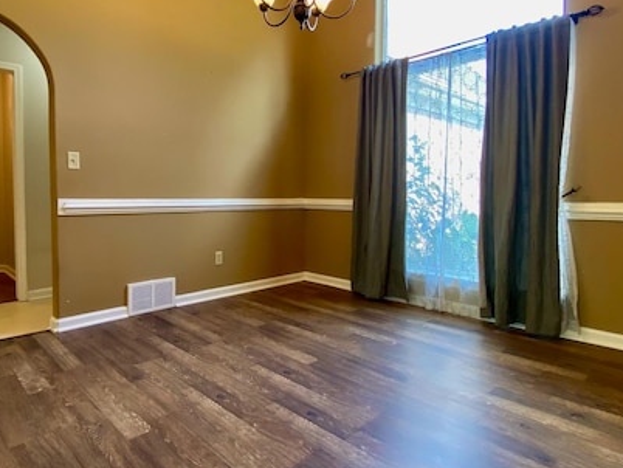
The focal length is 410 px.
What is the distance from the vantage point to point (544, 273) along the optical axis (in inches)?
108

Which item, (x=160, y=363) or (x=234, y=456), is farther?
(x=160, y=363)

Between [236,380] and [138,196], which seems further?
[138,196]

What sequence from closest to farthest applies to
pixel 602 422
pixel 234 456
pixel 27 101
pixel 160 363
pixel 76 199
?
pixel 234 456, pixel 602 422, pixel 160 363, pixel 76 199, pixel 27 101

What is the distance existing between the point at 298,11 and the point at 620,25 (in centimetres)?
191

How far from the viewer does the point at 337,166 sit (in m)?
4.01

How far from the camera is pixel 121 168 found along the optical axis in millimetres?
2912

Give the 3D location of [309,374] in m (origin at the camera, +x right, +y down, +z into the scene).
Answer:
(-0.02, 0.72, 2.17)

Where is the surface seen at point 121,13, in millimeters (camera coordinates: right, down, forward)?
(-1407, -1635, 2802)

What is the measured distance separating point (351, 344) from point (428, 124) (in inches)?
72.7

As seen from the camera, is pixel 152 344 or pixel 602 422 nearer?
pixel 602 422

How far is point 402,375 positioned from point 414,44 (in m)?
2.68

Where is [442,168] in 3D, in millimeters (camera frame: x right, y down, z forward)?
(1012, -528, 3216)

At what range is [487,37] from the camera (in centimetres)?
286

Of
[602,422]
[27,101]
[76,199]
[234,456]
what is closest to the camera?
[234,456]

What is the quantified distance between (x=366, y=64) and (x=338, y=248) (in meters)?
1.76

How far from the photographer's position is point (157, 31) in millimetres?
3004

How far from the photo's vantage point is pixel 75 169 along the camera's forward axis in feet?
8.77

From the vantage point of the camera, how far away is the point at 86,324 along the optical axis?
9.12ft

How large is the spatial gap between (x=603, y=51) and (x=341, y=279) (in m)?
2.65

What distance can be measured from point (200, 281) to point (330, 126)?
1953mm

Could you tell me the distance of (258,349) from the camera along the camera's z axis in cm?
248

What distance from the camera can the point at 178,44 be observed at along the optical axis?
10.3ft
